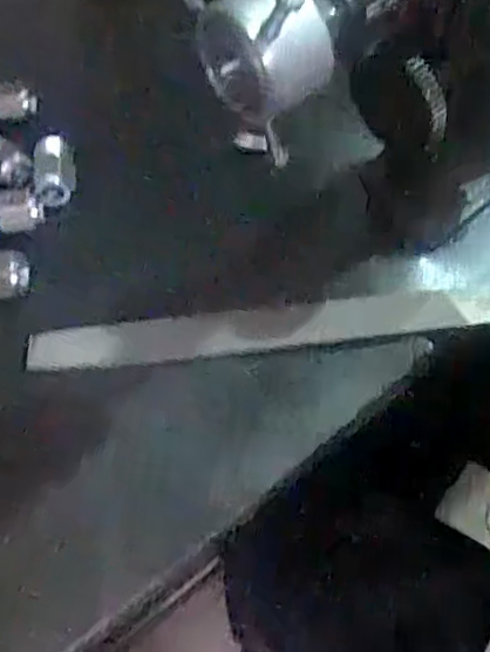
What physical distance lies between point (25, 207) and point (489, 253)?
27.1 centimetres

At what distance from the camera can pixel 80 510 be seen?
36.0 centimetres

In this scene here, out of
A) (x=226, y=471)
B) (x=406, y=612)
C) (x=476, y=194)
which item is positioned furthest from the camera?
(x=406, y=612)

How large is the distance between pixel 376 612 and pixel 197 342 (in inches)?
9.57

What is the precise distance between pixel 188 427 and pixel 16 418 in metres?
0.09

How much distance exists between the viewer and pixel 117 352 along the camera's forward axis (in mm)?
388

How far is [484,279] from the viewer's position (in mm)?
403

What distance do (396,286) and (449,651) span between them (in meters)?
0.25

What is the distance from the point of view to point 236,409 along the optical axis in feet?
1.22

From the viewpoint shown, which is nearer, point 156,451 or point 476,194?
point 156,451

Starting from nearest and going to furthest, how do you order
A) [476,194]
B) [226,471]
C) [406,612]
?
[226,471], [476,194], [406,612]

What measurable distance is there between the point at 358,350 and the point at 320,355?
0.02 metres

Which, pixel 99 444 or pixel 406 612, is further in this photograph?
pixel 406 612

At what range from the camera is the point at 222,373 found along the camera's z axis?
14.98 inches

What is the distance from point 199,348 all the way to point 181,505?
7.9 cm

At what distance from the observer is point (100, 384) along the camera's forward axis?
0.38m

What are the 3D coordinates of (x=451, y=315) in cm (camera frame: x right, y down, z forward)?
(11.3, -0.6, 38.8)

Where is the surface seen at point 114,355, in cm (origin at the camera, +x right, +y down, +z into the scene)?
(-6.7, 1.4, 38.8)

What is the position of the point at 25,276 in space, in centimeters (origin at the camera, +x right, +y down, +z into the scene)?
(-12.0, -2.8, 41.1)

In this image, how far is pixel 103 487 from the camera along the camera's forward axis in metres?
0.36

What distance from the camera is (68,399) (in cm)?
38.1

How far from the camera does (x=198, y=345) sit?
38.6 centimetres

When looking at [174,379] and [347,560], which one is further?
[347,560]
